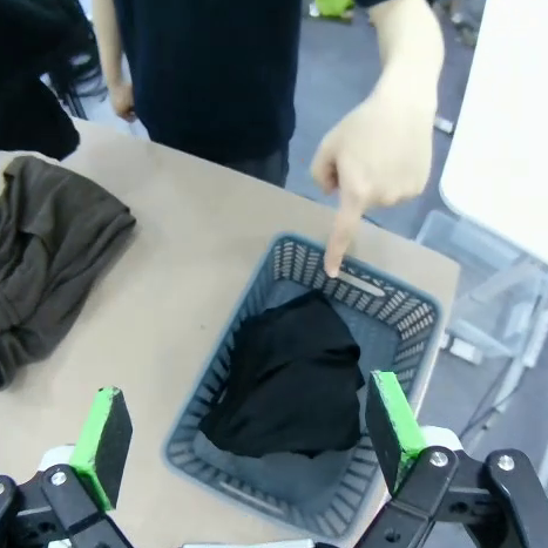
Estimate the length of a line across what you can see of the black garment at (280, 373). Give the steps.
Actual span ≈ 14.7 cm
Endpoints: (230, 373), (360, 373)
Apparent span = 360 - 230 = 130 px
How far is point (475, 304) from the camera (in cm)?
113.1
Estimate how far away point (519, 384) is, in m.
1.444
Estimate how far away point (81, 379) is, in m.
0.562
